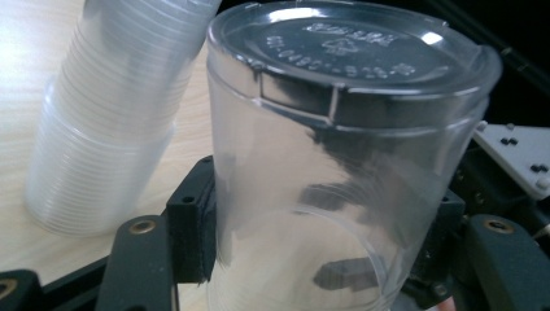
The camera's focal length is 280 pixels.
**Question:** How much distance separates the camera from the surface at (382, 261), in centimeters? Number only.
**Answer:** 7

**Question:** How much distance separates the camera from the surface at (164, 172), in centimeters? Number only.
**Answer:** 28

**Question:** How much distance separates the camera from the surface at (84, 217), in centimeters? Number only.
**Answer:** 18

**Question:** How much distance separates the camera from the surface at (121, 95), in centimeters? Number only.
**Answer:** 13

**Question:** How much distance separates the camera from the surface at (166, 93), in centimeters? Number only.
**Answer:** 15

